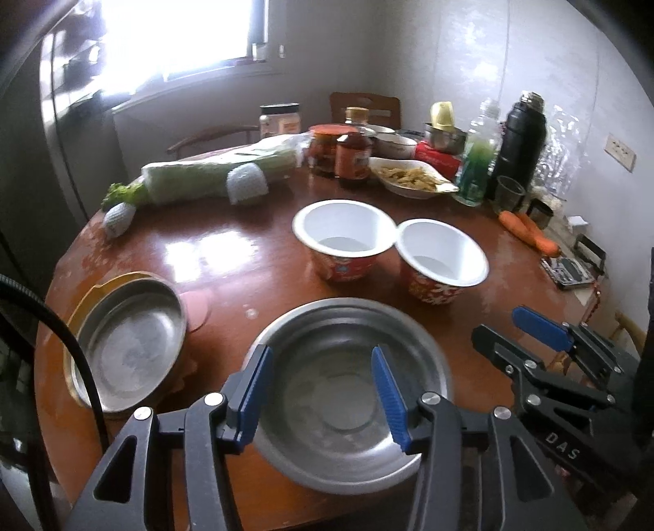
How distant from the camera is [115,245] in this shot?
31.5 cm

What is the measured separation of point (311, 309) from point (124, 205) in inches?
15.56

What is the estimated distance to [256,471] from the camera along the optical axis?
0.145 metres

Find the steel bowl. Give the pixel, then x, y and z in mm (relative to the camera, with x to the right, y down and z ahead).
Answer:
[352, 392], at (22, 88, 192)

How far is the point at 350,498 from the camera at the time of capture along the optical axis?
0.439 feet

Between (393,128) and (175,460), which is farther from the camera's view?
(393,128)

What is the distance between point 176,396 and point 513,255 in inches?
19.70

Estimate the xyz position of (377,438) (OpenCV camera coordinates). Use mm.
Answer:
(41, 118, 165)

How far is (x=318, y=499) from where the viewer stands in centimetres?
13.3

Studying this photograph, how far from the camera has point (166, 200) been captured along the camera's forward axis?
0.368 metres

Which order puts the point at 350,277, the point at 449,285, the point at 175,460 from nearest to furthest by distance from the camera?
the point at 175,460 < the point at 449,285 < the point at 350,277

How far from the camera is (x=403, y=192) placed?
42.0cm

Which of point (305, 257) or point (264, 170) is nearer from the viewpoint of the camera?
point (305, 257)

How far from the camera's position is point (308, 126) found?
1.251m

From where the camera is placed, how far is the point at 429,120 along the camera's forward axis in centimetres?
97.6

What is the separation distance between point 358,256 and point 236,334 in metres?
0.138

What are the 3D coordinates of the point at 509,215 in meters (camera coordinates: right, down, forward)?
(0.359, -0.135, 0.376)

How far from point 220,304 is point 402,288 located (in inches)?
7.93
